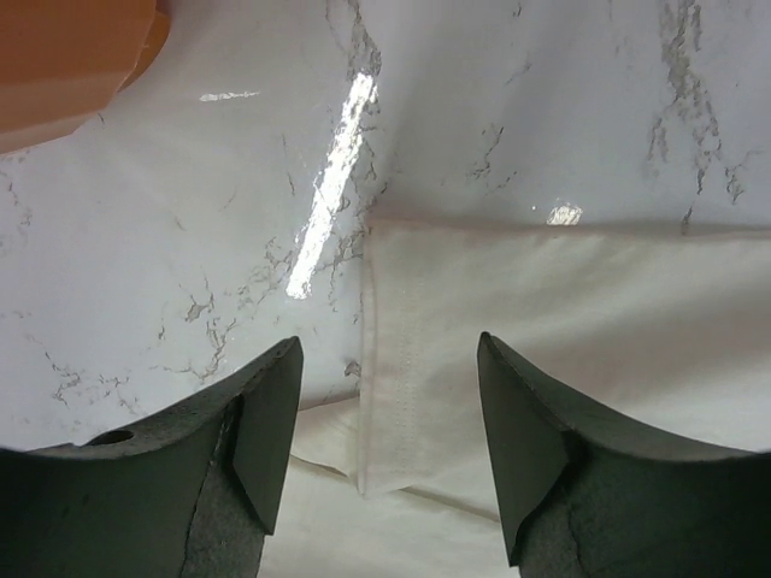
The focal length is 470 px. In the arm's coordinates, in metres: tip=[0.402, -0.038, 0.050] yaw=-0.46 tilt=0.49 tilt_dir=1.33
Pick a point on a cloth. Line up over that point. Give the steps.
Cloth: pixel (652, 324)
Going straight down, the gripper lands at: (399, 299)
Error right in the image ~ 0.095 m
Error up in the image ~ -0.005 m
Image right, in the arm's axes = (cos(yaw), sin(yaw)) = (cos(-0.46), sin(-0.46)) = (0.896, -0.444)
Image up, in the arm's axes = (-sin(yaw), cos(yaw)) = (0.444, 0.896)
Move = error right * image right + error up * image up = 0.095 * (0.896, -0.444) + (-0.005) * (0.444, 0.896) = (0.083, -0.047) m
Goal = tip + move = (0.402, -0.038) + (0.083, -0.047) = (0.485, -0.085) m
Length of the move = sqrt(0.083**2 + (-0.047)**2) = 0.095 m
Lined up to begin with (within 0.02 m)? 0.095 >= 0.02, so no
